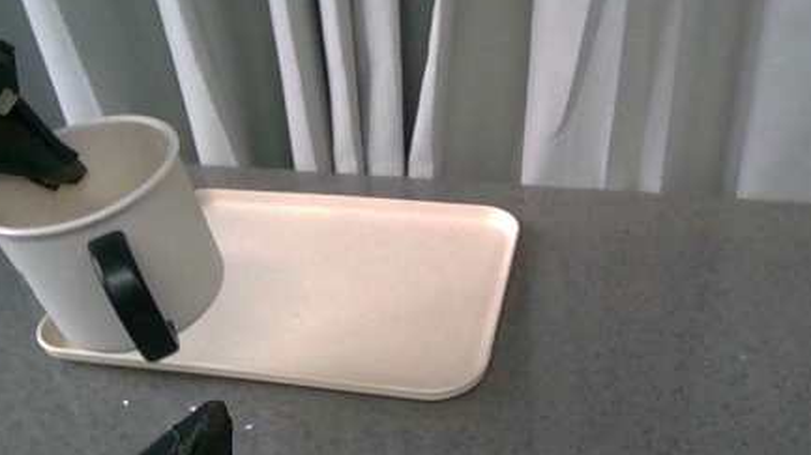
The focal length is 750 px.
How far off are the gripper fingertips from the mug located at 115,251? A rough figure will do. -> 30 cm.
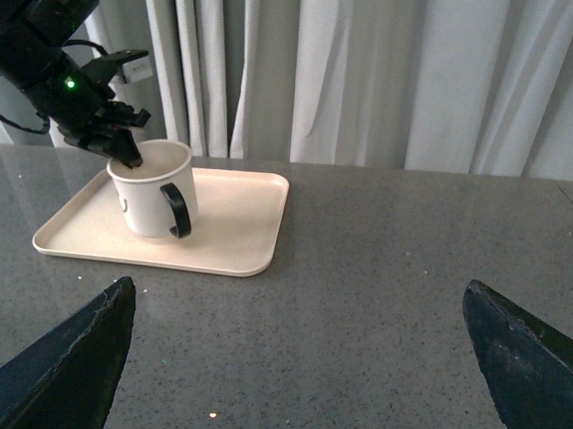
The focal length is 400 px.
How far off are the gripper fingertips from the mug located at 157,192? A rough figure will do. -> 35 cm.
